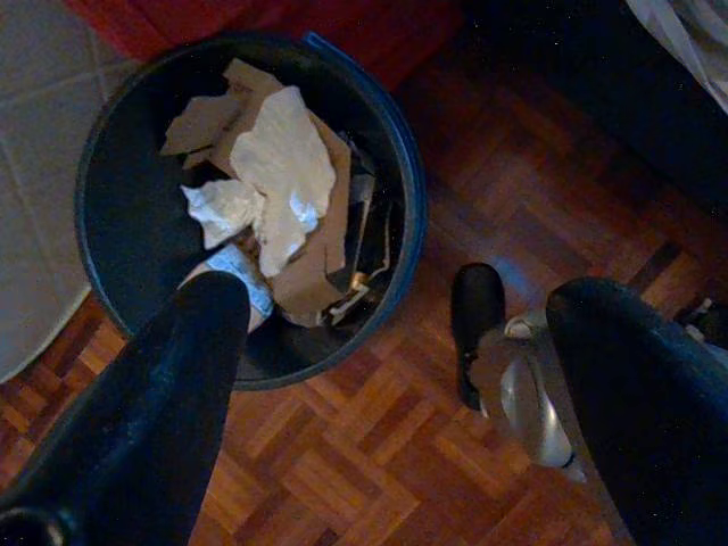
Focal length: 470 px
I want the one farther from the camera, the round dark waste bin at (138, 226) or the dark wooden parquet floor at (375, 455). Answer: dark wooden parquet floor
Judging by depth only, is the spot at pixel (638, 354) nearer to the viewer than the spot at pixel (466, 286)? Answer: yes
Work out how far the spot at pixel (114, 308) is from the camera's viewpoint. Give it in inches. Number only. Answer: 13
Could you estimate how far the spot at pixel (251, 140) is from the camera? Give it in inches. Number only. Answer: 16
